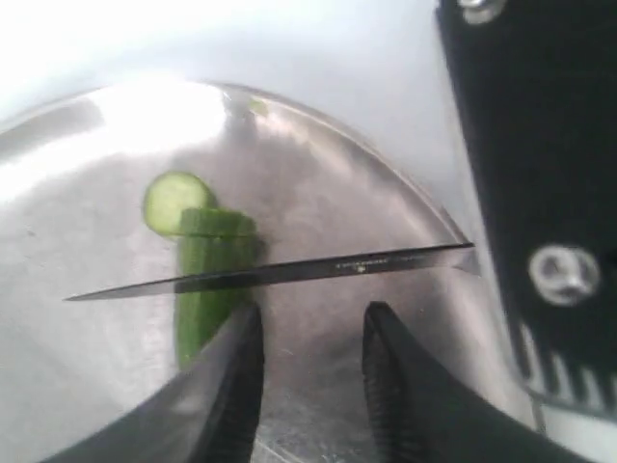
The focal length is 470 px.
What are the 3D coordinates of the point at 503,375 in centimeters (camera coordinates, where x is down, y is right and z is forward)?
(5.4, 6.4, 15.6)

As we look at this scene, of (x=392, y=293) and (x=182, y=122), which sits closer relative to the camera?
(x=392, y=293)

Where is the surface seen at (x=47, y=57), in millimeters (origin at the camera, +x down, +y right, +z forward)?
(-69, -118, 217)

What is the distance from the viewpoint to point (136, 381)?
17.0 cm

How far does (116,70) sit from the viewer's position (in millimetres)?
212

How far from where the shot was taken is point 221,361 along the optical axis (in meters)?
0.087

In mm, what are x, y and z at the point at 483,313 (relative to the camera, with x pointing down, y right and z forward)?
(35, 60, 162)

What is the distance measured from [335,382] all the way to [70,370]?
3.80 inches

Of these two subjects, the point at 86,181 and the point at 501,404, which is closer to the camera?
the point at 501,404

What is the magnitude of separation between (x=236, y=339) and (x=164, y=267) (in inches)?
3.86

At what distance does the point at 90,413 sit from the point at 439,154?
15.9cm

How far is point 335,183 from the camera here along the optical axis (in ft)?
0.601

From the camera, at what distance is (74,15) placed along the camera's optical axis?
0.223m

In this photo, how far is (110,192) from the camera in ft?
0.643

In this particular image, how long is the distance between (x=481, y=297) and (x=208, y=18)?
0.164m

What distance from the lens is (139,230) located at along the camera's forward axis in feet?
0.624

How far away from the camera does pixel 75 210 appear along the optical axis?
0.641 feet

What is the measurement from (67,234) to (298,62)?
0.119 meters

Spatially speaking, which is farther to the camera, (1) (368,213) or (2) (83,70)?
(2) (83,70)

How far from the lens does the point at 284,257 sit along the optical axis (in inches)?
6.97

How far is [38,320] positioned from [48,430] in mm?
40
